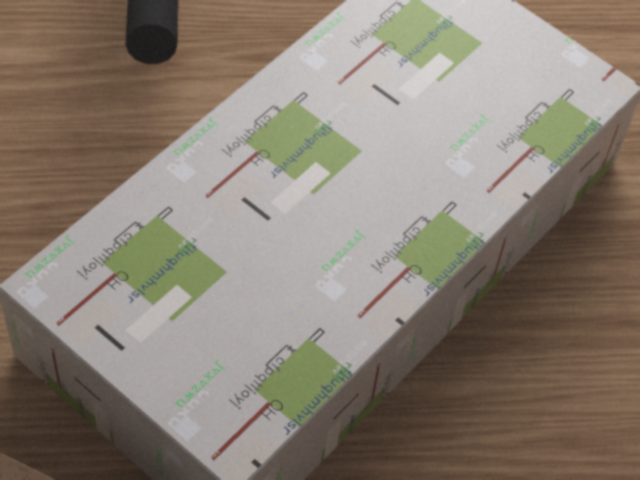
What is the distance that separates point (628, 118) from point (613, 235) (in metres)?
0.053

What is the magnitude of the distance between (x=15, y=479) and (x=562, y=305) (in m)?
0.245

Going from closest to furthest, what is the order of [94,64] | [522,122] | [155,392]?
[155,392] → [522,122] → [94,64]

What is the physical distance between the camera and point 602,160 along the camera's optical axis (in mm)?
660

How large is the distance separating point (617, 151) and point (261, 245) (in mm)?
187

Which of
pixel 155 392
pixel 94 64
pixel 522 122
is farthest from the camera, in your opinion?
pixel 94 64

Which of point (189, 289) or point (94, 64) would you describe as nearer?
point (189, 289)

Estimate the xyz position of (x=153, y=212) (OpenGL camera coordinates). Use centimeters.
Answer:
(-6.6, 1.1, -58.7)

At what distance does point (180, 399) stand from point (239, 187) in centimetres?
9.7

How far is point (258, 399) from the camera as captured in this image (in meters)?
0.545

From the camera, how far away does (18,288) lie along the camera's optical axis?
56.5 cm

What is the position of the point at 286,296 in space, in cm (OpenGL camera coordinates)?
(-1.3, -2.2, -57.0)

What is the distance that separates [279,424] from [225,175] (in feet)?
0.370

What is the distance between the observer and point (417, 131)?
0.617 m

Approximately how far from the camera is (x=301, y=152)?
60.8 cm

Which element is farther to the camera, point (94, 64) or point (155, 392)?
point (94, 64)

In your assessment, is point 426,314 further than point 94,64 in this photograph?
No

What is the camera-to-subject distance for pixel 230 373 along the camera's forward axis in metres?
0.551

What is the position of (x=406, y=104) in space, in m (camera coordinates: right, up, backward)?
(0.036, 0.057, -0.624)

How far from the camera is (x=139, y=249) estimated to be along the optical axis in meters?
0.578

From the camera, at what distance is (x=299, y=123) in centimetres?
61.6

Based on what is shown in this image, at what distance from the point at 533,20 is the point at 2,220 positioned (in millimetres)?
250

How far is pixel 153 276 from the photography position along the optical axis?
57.1 cm
